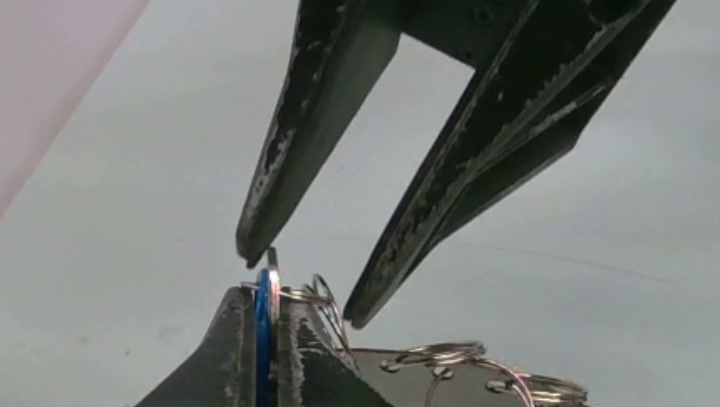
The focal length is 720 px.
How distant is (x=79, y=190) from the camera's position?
68.1cm

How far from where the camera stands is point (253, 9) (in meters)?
0.761

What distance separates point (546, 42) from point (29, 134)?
0.705m

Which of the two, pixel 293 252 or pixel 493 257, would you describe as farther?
pixel 293 252

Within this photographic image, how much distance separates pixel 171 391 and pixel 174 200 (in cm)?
56.1

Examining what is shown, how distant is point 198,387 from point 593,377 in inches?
15.03

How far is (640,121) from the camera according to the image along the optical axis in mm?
524

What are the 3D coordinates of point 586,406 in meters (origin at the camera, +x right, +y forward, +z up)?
(0.127, 0.423, -0.115)

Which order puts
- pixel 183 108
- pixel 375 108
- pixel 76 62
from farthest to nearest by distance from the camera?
pixel 76 62, pixel 183 108, pixel 375 108

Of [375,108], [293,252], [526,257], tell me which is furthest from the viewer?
[375,108]

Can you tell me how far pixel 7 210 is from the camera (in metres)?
0.699

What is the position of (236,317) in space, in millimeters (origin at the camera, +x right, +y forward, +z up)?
(-21, 122, -20)

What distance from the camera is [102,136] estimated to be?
71.9 centimetres

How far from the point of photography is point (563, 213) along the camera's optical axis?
1.642ft

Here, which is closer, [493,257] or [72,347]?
[493,257]

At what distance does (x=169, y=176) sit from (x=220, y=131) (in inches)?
2.48

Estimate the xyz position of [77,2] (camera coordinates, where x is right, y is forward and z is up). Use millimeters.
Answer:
(-309, 759, 220)

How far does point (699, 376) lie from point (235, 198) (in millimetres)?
364

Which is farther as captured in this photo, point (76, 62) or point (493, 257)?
point (76, 62)

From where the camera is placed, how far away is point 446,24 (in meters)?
0.183

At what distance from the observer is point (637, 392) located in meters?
0.420

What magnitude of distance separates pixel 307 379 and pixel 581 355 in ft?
1.241

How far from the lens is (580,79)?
16.1cm
